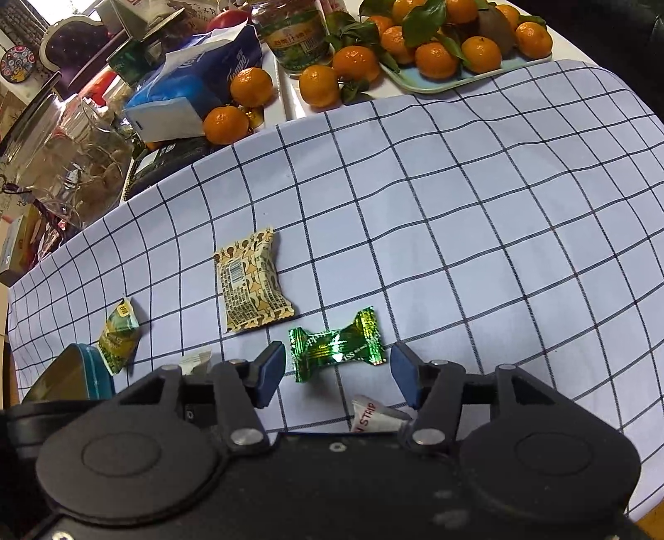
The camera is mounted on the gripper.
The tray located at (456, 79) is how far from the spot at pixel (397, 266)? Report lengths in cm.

19.4 cm

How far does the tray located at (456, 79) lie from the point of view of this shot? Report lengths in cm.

23.3 cm

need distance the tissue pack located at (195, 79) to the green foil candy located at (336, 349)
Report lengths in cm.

27.2 cm

